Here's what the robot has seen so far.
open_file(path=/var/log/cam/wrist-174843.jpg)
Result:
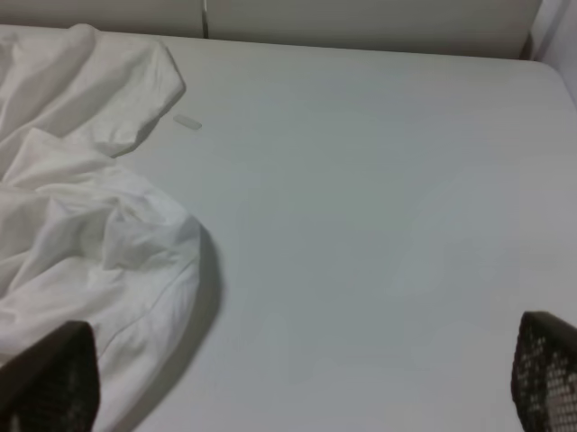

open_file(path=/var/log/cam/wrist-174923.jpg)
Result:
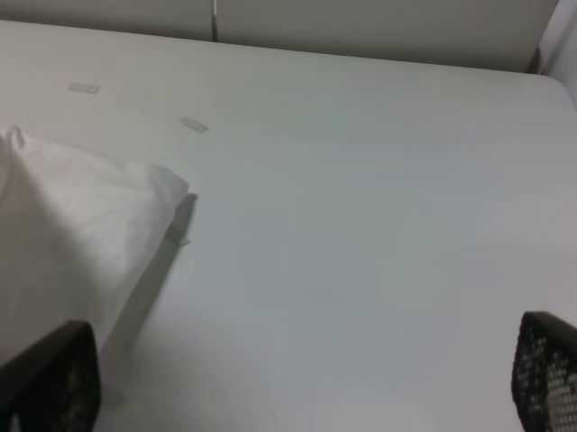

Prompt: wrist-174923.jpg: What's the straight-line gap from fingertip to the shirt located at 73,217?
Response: 35.2 cm.

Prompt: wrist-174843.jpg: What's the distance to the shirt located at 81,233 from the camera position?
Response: 41.8 cm.

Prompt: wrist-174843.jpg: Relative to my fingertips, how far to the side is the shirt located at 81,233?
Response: 16.1 cm to the left.

